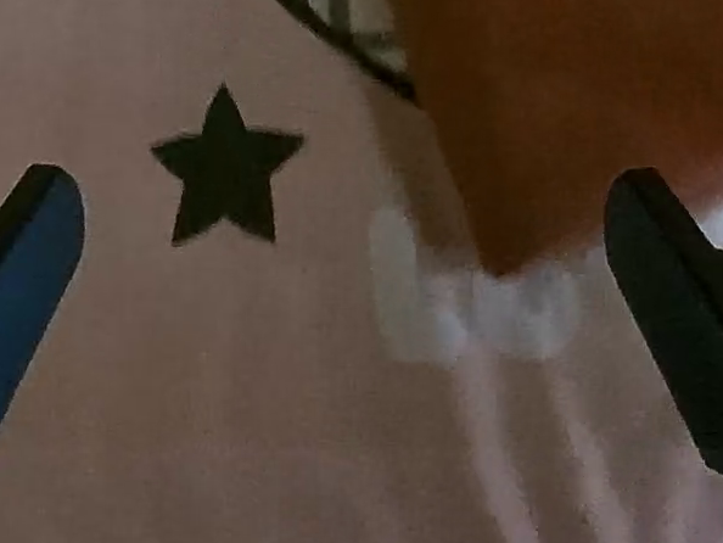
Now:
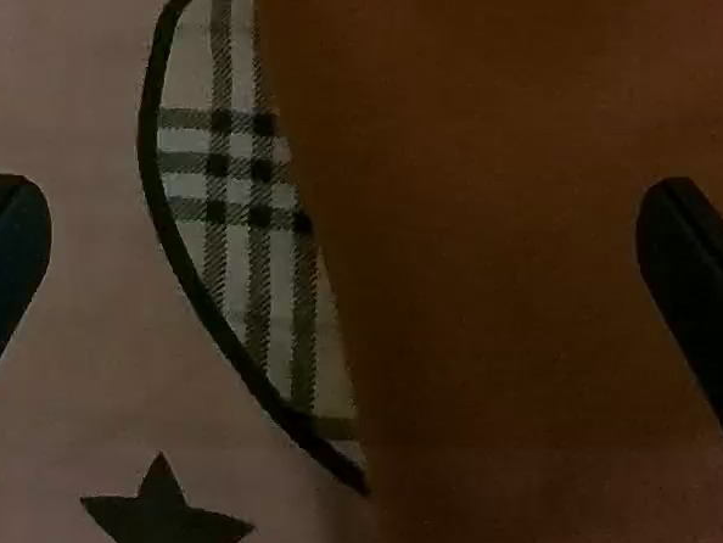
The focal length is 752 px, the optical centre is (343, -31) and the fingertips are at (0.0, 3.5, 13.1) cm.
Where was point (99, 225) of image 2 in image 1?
out of view
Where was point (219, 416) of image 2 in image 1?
[273, 58]
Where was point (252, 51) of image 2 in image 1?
out of view
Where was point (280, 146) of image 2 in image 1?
out of view
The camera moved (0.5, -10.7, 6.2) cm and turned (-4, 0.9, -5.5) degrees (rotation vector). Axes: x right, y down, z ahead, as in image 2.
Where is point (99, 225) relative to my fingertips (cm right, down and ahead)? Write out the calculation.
Match in image 1: out of view, so can't triangulate
Estimated depth ≈ 18.8 cm
Right of the camera ≈ -6.6 cm
Down from the camera ≈ 7.0 cm
From the fingertips = (right, down, depth) - fingertips = (-6.6, 7.0, 18.8) - (0.0, 3.5, 13.1) = (-6.6, 3.5, 5.7) cm
Between the fingers? no
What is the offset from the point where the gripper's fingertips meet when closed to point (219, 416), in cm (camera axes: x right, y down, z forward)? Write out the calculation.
Match in image 1: (273, 58)
Lens distortion: too large to triangulate
Estimated depth ≈ 16.3 cm
Right of the camera ≈ -3.1 cm
Down from the camera ≈ 11.2 cm
From the fingertips = (right, down, depth) - fingertips = (-3.1, 11.2, 16.3) - (0.0, 3.5, 13.1) = (-3.1, 7.7, 3.2) cm
Between the fingers? no
